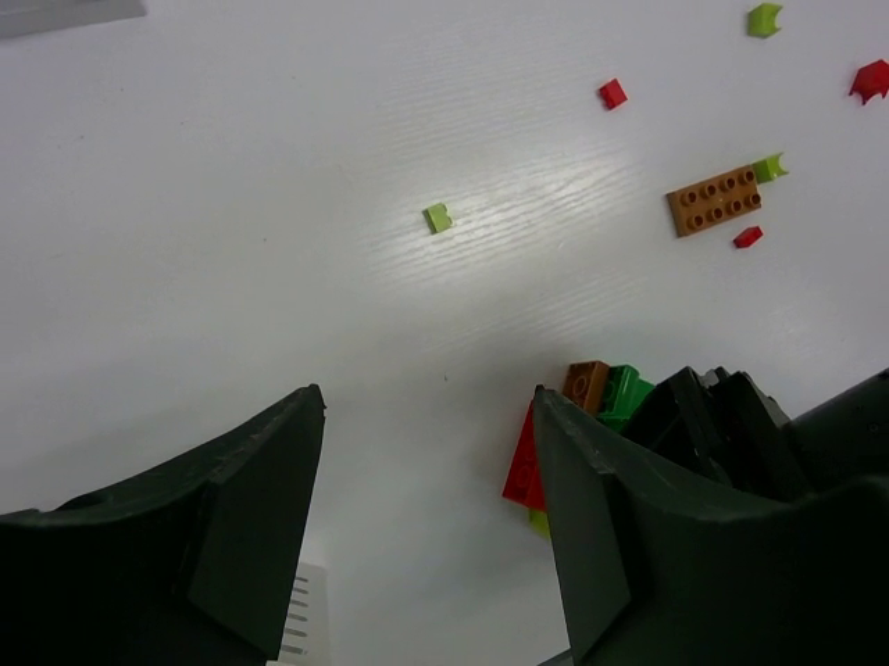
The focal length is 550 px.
Would a gripper entering from the right border of the photo reach the orange-brown studded brick at column 711, row 201 sooner than one entering from the left border?
(A) yes (B) no
(A) yes
If a divider were set up midway between the small green brick at column 439, row 221 and the orange-brown studded brick at column 711, row 201, which compartment would the small green brick at column 439, row 221 end up in, from the camera's view: left or right?
(A) right (B) left
(B) left
